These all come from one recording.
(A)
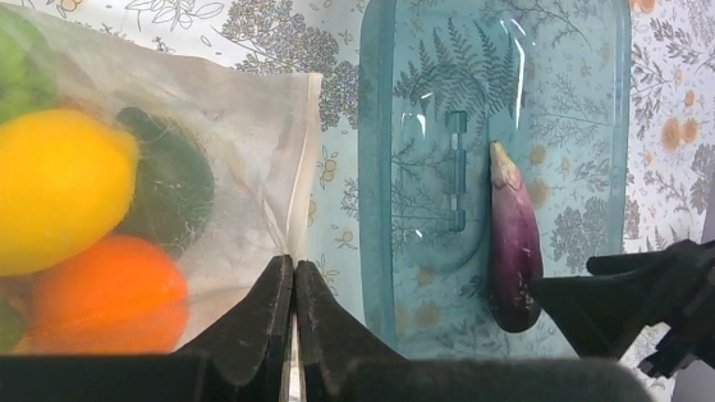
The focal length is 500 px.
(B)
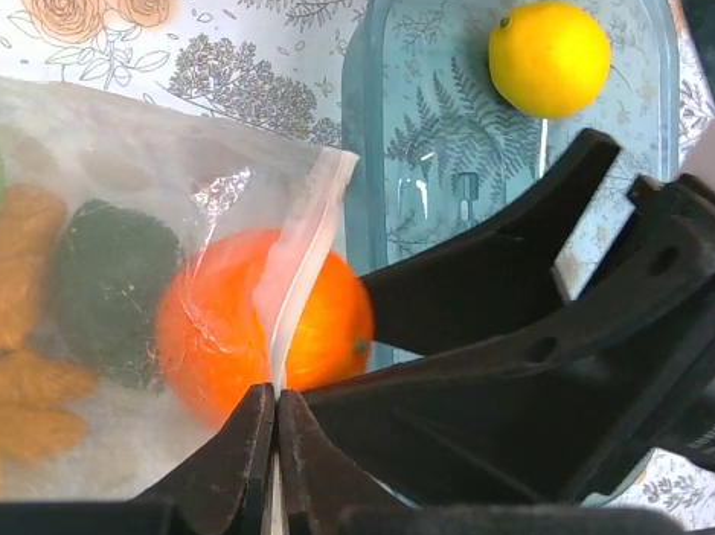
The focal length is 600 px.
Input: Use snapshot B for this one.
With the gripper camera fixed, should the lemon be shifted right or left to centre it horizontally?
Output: left
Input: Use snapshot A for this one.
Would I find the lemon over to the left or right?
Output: left
